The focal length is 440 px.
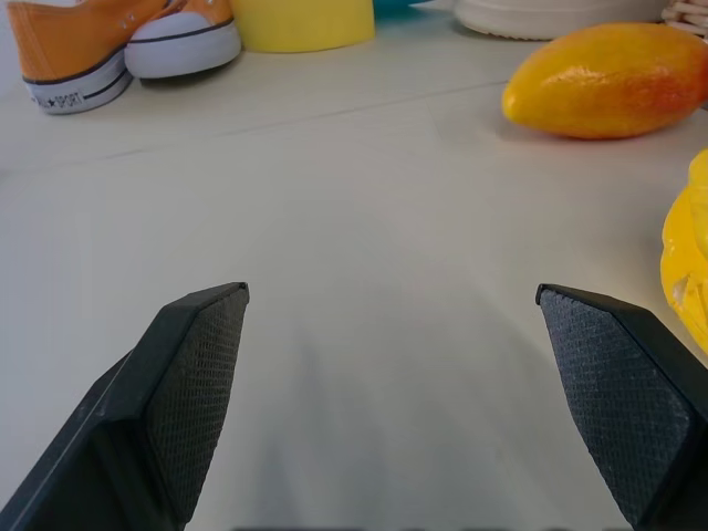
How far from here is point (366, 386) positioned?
140 mm

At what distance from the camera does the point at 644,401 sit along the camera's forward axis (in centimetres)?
6.6

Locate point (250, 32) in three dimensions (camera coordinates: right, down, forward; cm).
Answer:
(-10.3, -23.3, 43.0)

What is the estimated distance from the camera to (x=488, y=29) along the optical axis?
1.241 ft

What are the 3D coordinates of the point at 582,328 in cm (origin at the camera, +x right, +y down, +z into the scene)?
(4.4, 1.2, 8.5)

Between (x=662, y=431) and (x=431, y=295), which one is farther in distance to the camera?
(x=431, y=295)

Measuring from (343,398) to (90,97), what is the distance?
363mm

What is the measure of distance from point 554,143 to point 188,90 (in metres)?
0.31

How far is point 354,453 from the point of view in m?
0.12

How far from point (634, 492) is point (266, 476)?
8.8cm

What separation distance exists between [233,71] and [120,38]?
0.315 ft

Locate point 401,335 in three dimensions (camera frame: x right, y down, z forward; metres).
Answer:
(0.016, 0.024, 0.154)

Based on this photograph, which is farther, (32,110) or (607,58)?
(32,110)

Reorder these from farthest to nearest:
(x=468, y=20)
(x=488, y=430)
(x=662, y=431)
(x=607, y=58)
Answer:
1. (x=468, y=20)
2. (x=607, y=58)
3. (x=488, y=430)
4. (x=662, y=431)

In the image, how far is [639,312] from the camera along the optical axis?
0.248ft

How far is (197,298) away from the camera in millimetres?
87

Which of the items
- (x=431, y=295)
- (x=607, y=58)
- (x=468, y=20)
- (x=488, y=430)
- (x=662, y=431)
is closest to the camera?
(x=662, y=431)

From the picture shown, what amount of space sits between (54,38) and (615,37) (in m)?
0.39

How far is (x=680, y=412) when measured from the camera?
5.9cm

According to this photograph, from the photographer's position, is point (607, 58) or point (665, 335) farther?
point (607, 58)

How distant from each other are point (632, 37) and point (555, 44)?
3.5 cm

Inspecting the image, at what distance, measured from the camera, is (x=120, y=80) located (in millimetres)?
379

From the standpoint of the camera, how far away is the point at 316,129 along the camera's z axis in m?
0.29
